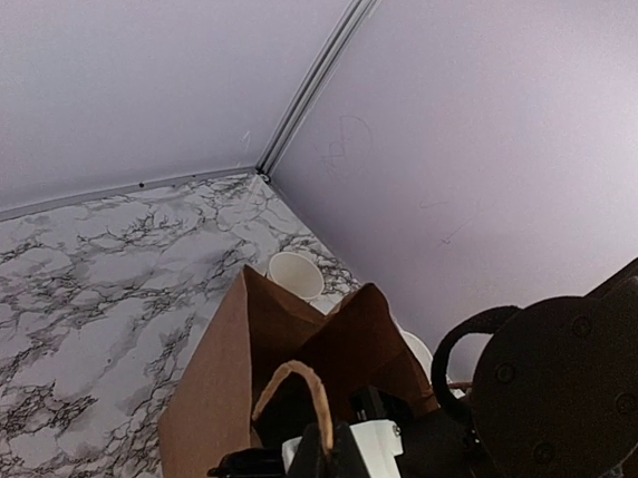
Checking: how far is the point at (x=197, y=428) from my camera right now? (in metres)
~0.250 m
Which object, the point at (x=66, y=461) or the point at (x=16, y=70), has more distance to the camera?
The point at (x=16, y=70)
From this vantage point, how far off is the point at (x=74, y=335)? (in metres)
~0.406 m
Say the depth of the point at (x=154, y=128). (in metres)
~0.614 m
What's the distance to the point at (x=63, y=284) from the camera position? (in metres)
~0.443 m
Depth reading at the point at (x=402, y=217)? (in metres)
~0.777 m
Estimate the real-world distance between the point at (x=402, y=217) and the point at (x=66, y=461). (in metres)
~0.717 m
